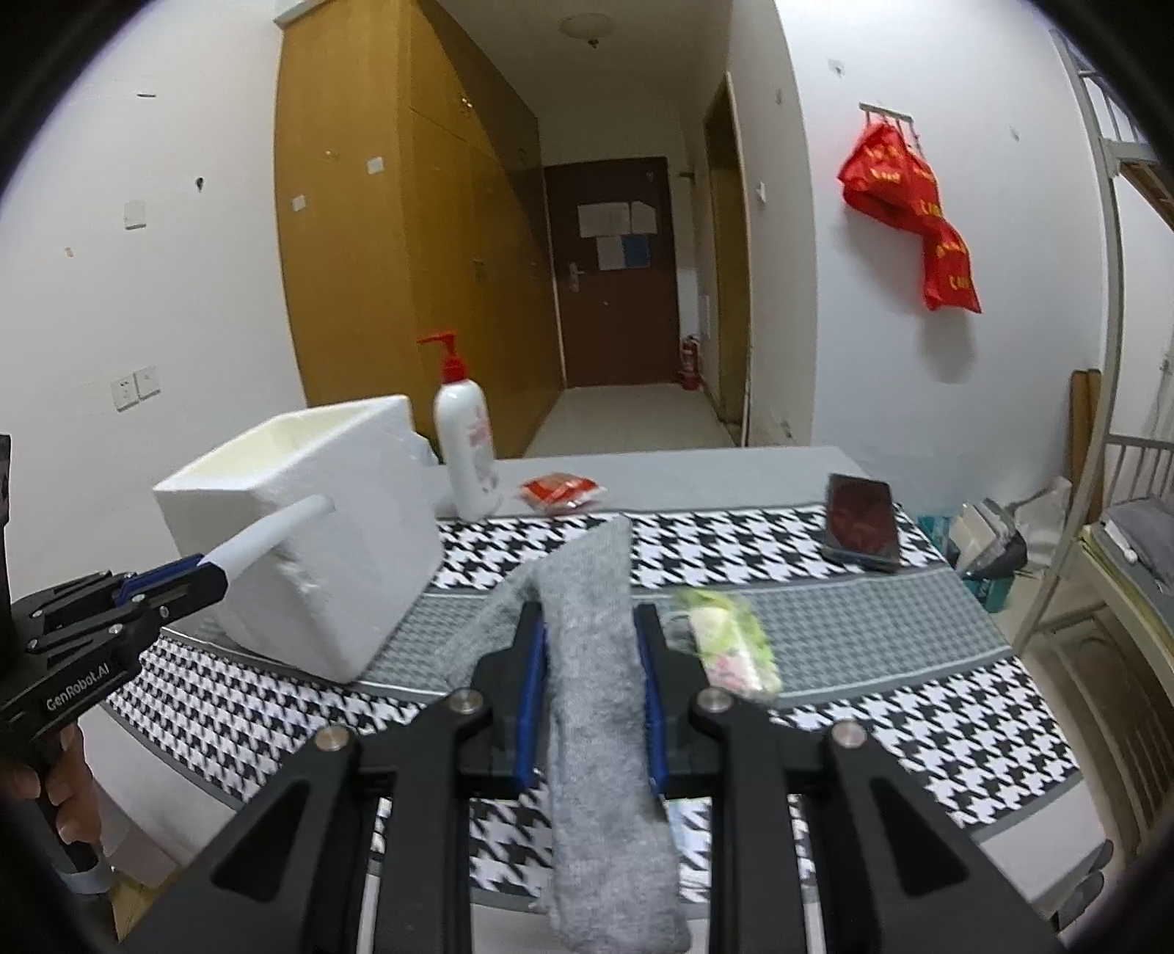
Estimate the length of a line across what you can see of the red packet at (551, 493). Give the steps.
Real span ≈ 8.6 cm
Opposite edges: (523, 498), (599, 485)
Apparent span = sqrt((599 - 523)^2 + (498 - 485)^2) = 77 px
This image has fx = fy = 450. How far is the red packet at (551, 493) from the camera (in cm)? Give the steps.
Depth = focal length * real span / apparent span = 450 * 8.6 / 77 = 50.3 cm
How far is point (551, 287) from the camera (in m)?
3.526
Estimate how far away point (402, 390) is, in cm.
149.1
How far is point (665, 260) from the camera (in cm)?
336.5
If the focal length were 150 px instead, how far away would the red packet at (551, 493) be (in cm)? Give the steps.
Depth = focal length * real span / apparent span = 150 * 8.6 / 77 = 16.8 cm
